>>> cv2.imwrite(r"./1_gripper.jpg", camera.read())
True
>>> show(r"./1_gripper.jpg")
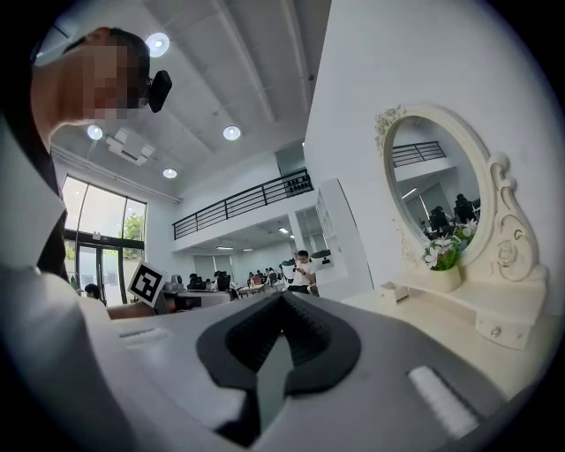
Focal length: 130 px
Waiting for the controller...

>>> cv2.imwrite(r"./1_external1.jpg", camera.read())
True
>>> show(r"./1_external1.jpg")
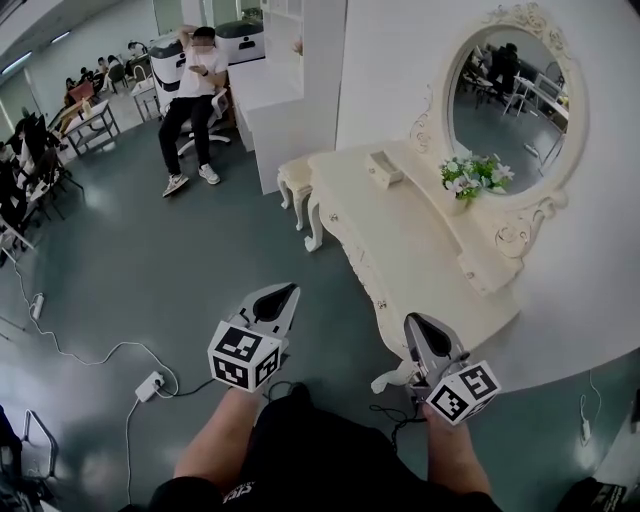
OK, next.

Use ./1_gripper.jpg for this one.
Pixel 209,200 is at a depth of 4.89 metres.
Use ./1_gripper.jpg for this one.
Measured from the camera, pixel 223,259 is 6.25 metres away.
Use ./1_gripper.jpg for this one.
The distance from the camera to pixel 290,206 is 4.02 metres.
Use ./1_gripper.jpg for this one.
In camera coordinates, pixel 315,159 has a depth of 2.36 metres.
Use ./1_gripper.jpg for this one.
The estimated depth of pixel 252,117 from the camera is 3.92 metres.
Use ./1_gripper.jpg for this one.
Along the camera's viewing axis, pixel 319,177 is 2.68 metres out.
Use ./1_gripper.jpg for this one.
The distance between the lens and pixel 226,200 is 4.69 metres.
